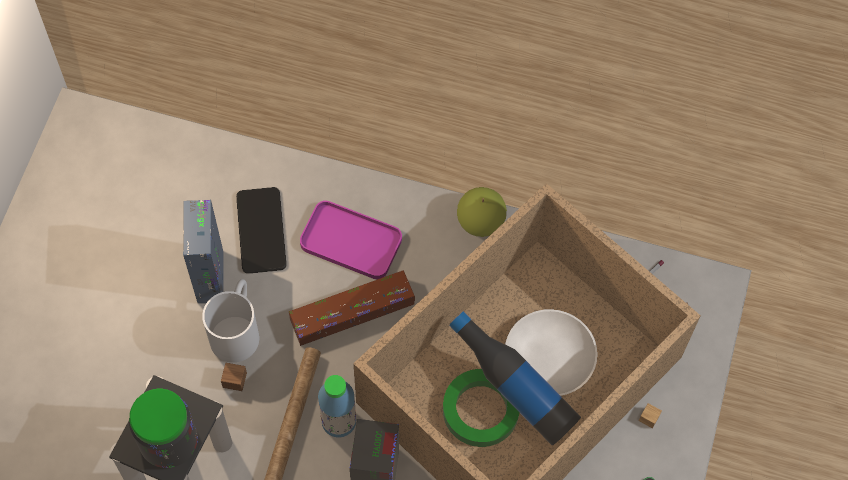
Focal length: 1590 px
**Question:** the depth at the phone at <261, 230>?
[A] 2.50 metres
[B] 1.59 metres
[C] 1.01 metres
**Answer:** A

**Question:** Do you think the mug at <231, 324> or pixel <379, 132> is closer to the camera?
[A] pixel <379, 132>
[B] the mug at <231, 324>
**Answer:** B

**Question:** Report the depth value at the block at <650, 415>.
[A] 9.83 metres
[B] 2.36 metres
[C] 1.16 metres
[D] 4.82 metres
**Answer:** B

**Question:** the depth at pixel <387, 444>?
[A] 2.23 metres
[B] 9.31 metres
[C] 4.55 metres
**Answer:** A

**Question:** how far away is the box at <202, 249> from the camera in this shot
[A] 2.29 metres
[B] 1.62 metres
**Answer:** A

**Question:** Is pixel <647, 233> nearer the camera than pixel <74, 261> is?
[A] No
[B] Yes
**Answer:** A

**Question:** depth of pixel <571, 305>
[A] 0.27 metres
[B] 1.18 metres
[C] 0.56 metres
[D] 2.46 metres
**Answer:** D

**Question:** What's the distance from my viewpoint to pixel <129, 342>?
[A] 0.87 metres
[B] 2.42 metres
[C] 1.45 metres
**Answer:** B

